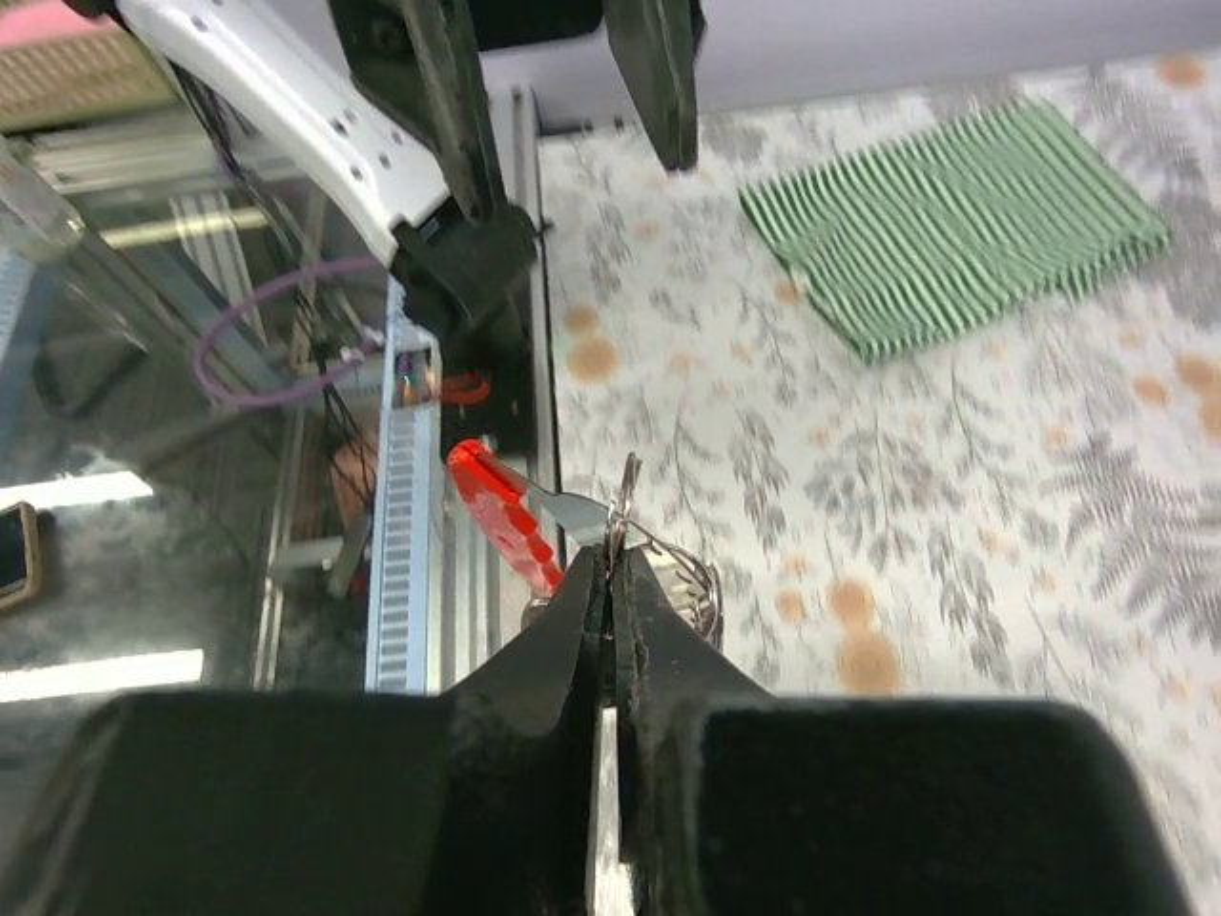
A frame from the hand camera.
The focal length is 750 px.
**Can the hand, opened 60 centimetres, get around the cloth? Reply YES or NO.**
YES

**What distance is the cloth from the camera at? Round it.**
Approx. 59 centimetres

